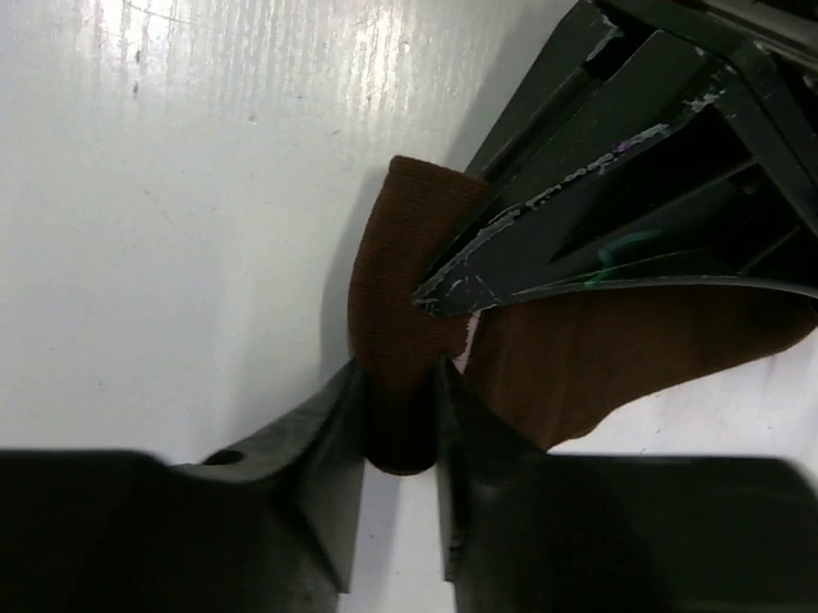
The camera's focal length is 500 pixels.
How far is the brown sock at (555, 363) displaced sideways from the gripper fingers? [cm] Centering the tool tip on the brown sock at (555, 363) calls for a sideways translation of 5.0 centimetres right.
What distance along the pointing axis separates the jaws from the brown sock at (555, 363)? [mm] The gripper's remaining advance to be level with the brown sock at (555, 363) is 11 millimetres.
